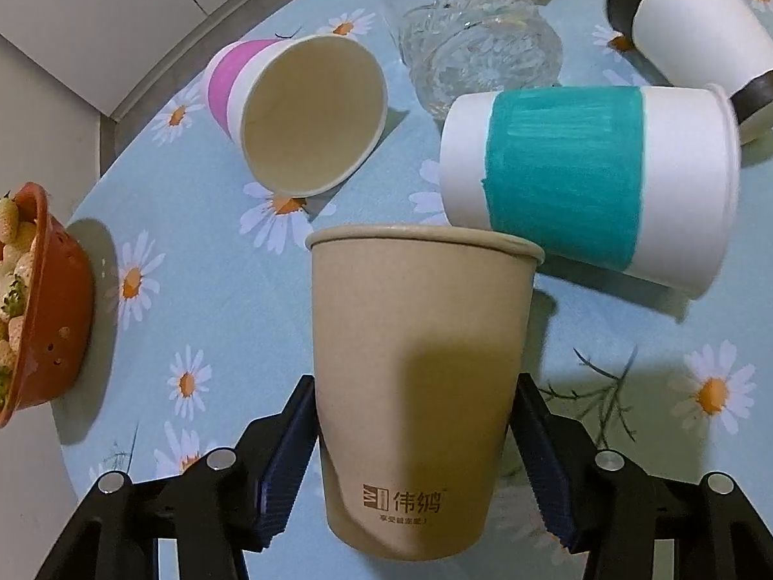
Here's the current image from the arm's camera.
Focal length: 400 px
Query: What gripper opening do I need for the brown paper cup at [418, 313] in inches? Just the number.
Result: 2.0
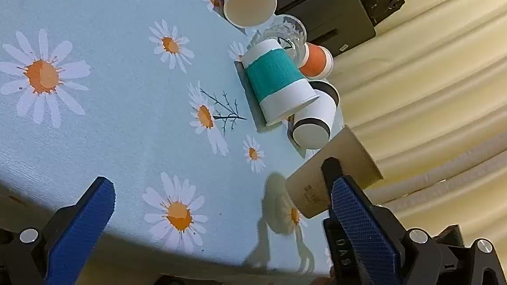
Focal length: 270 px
Query: What gripper opening do I need for the teal-banded cup at [281, 90] in inches? Just the number.
Result: 2.3
